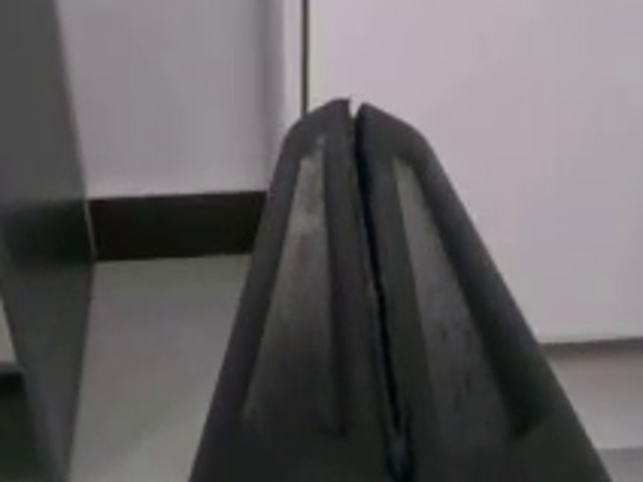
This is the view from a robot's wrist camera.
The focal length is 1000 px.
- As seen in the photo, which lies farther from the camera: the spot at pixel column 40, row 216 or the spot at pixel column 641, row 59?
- The spot at pixel column 40, row 216
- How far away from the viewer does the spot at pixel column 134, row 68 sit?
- 87.8 centimetres
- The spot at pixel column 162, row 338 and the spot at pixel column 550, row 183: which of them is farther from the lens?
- The spot at pixel column 162, row 338
